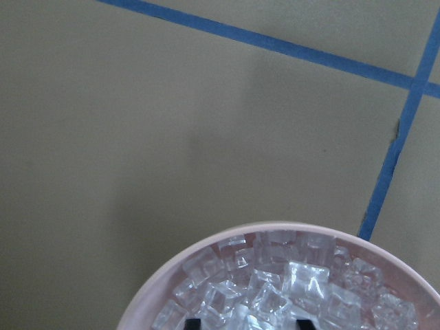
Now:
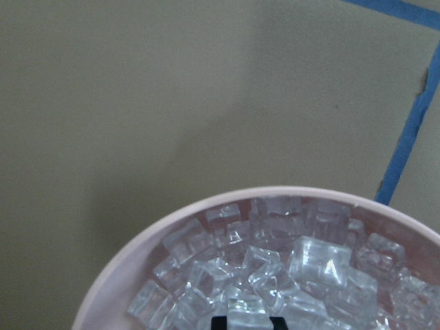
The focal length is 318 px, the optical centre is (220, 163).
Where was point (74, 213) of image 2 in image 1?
[102, 242]
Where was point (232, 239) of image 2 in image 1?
[239, 264]
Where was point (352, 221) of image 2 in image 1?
[338, 248]
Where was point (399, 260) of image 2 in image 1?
[377, 280]
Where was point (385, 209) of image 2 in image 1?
[359, 240]
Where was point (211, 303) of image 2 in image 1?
[222, 319]
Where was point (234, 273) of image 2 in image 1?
[242, 293]
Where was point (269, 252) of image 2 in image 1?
[271, 275]
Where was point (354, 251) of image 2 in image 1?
[341, 273]
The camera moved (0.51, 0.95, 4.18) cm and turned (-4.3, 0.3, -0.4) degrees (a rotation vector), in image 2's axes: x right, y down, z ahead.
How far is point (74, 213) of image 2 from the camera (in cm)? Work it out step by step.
Match in image 1: (102, 242)
Lens distortion: small
Corrected for the turn = (102, 242) rotated by (4.3, -0.3, 0.4) degrees = (101, 216)
Shift in x = 101 − 74 = 27 px
Pixels from centre = 101 − 220 = -119 px
Depth = (focal length × move right − pixels from centre × move ahead) / shift = (318 × 0.51 − (-119) × 4.18) / 27 = (162.18 − (-497.42)) / 27 = 659.6 / 27 = 24.4 cm
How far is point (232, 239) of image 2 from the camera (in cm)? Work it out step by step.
Match in image 1: (239, 264)
Lens distortion: small
Corrected for the turn = (239, 264) rotated by (4.3, -0.3, 0.4) degrees = (236, 238)
Shift in x = 236 − 232 = 4 px, too small to triangulate
Depth by eye ≈ 18.8 cm
